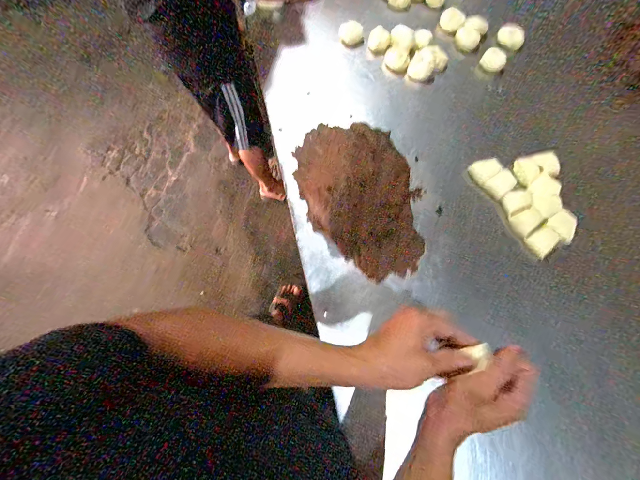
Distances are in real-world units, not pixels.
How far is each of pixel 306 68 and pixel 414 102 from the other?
265 mm

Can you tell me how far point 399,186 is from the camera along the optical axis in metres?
0.588

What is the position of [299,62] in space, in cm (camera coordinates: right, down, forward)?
(-4.9, -42.3, 71.4)

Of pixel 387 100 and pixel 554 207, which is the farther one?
pixel 387 100

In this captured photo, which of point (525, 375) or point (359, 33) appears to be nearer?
point (525, 375)

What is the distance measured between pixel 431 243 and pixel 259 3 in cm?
75.4

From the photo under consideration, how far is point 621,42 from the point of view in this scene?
1.969 ft

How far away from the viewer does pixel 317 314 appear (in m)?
0.547

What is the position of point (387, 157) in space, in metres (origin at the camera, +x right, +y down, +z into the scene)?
(0.132, -0.160, 0.587)

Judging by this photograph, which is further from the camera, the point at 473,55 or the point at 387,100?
the point at 473,55

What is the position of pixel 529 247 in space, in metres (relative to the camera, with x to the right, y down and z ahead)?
(0.406, 0.014, 0.583)

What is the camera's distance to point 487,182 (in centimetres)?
62.6

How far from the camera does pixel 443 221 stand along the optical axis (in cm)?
60.6

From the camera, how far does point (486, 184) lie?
2.059 feet

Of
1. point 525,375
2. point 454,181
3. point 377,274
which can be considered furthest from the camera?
point 454,181

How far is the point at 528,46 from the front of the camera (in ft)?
2.406

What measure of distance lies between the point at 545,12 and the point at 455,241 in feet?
1.948

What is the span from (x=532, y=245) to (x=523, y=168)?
0.167m

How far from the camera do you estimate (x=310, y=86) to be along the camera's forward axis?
69.5cm

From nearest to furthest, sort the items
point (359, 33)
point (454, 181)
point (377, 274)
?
1. point (377, 274)
2. point (454, 181)
3. point (359, 33)

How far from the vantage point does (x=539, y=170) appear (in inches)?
24.42

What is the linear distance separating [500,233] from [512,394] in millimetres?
368

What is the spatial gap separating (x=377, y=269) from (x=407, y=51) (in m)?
0.525
